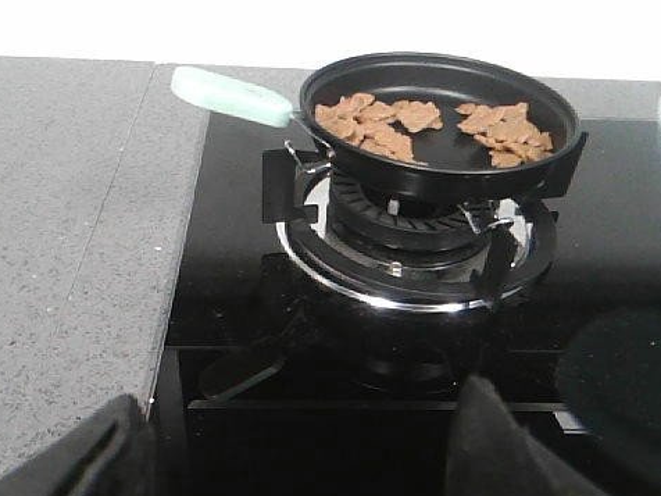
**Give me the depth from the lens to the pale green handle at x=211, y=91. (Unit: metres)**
Its depth is about 0.335 metres.

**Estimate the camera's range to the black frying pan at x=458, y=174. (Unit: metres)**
About 0.344 metres.

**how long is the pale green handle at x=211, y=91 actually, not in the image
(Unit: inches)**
Looks like 2.4 inches.

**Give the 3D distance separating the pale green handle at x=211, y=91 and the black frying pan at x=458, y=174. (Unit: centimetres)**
They're about 13.0 centimetres apart.

